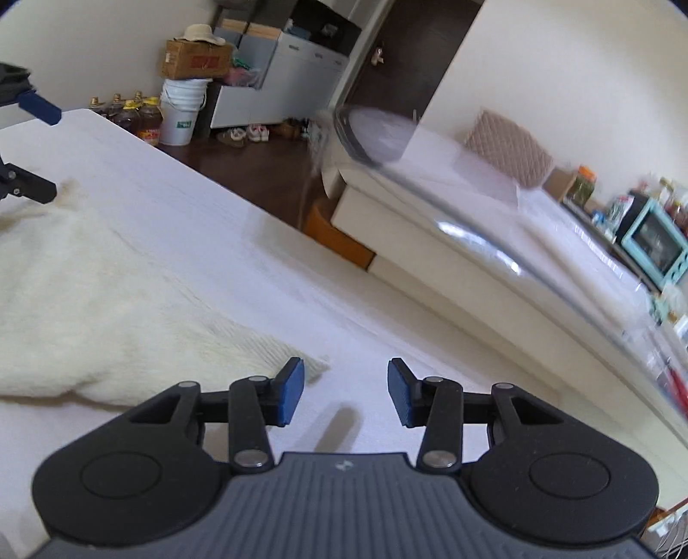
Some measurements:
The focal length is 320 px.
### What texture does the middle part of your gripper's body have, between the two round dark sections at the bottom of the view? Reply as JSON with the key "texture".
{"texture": "parallel ridges"}

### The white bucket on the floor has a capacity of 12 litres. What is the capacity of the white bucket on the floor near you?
The white bucket has a capacity of 12 litres.

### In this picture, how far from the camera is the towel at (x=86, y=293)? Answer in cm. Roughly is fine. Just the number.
15

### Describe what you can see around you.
A cream-white cloth lies on a white surface in front of my gripper, and part of another dark gripper shows at the left edge. Behind it are a table with a clear plastic cover, a dark door, and a corner with a white bucket, bottles and shoes. On the right, a teal-framed appliance and some jars stand among other clutter.

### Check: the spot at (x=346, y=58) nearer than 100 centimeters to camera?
No

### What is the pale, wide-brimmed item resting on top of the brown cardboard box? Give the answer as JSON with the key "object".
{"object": "hat"}

